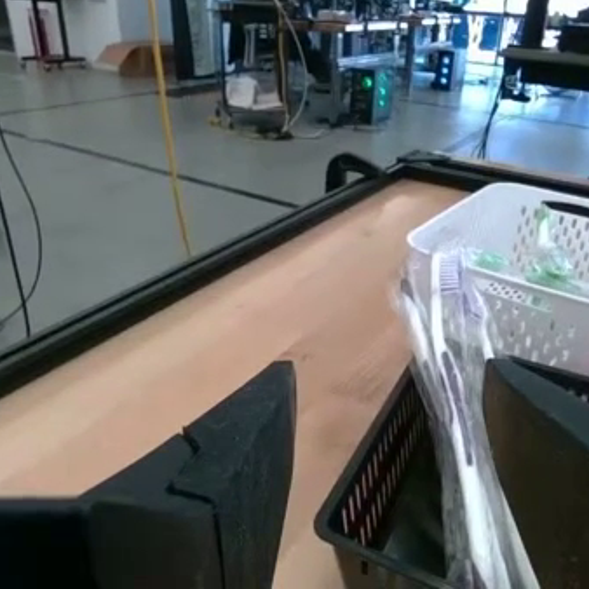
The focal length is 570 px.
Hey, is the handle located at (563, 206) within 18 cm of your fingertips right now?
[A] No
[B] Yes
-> A
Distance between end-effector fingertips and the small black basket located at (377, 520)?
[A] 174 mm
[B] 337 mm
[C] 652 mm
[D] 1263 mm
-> A
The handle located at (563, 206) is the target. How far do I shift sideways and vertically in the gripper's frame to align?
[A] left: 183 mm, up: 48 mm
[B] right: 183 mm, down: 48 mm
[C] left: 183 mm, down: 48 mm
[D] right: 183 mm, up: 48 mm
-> B
